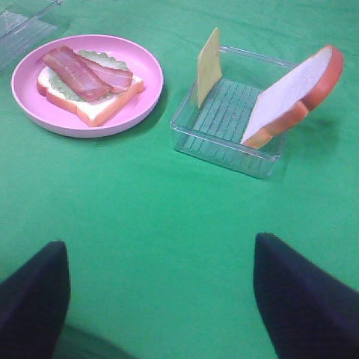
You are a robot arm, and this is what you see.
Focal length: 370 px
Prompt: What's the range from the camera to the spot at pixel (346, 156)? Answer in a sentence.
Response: Seen from the camera, the spot at pixel (346, 156) lies at a depth of 49.9cm.

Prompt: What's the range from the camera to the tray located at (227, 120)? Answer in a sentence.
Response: Seen from the camera, the tray located at (227, 120) lies at a depth of 51.7cm.

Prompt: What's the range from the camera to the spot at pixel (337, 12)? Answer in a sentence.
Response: Seen from the camera, the spot at pixel (337, 12) lies at a depth of 74.7cm.

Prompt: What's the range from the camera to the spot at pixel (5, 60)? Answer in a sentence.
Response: Seen from the camera, the spot at pixel (5, 60) lies at a depth of 55.5cm.

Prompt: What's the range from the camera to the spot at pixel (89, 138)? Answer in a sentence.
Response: Seen from the camera, the spot at pixel (89, 138) lies at a depth of 47.3cm.

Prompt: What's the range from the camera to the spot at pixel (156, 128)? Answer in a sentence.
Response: Seen from the camera, the spot at pixel (156, 128) lies at a depth of 49.7cm.

